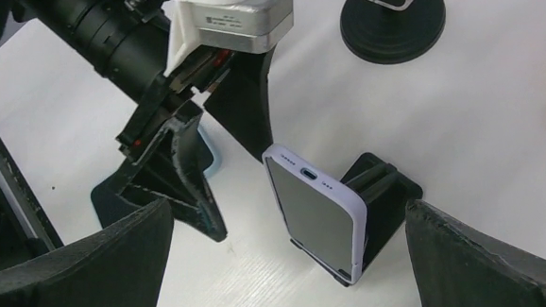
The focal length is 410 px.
(1) Quick one: lateral offset from the jaws to the black phone stand at pixel (372, 179)? Reply in plain English.
Solution: Best guess: 7.1cm right.
(2) Is the black phone stand at pixel (372, 179) still farther away than 24cm along the line the tool tip is pointing?
Solution: no
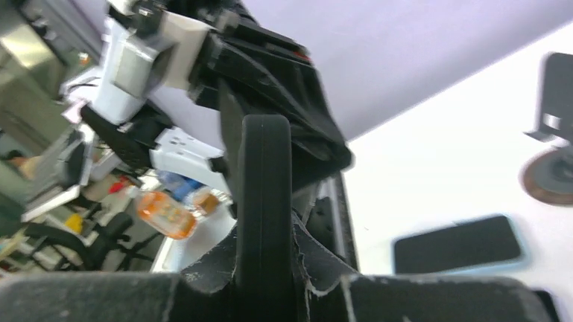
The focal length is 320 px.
(3) Quick one: lateral offset from the jaws to the brown disc? Reply in plain English.
Solution: Best guess: 33.3cm right.
(4) Is the brown disc still farther away than 10cm along the line the tool tip is pointing?
Solution: yes
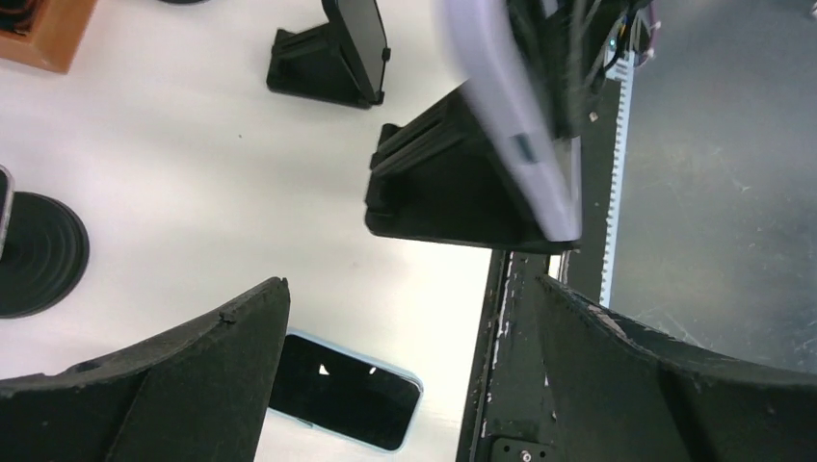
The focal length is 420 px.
(5) Quick one: lateral offset from the jaws to the phone stand at pixel (43, 259)? Reply in plain English.
Solution: Best guess: 32.3cm left.
(6) Is the phone stand at pixel (43, 259) still farther away than 20cm along the line the tool tip is pointing?
Solution: no
